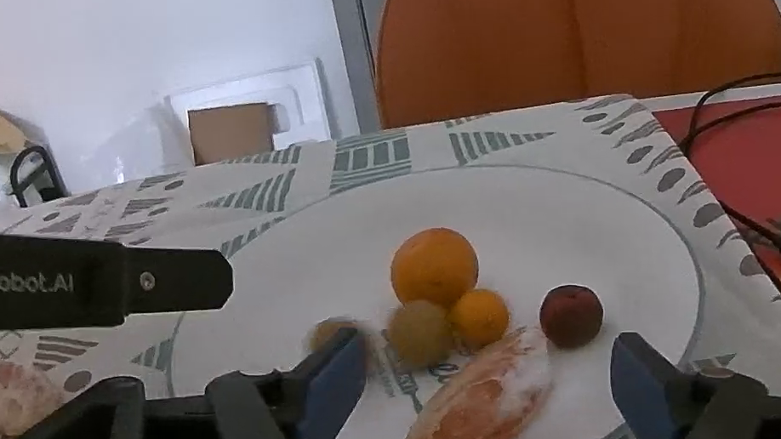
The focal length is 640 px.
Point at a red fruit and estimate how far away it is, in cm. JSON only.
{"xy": [572, 313], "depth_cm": 23.9}
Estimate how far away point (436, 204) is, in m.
0.32
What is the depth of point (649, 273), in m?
0.24
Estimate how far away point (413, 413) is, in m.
0.23
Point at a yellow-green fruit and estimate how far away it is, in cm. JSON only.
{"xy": [421, 328], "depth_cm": 24.0}
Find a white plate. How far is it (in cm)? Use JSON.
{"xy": [539, 229], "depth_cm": 29.6}
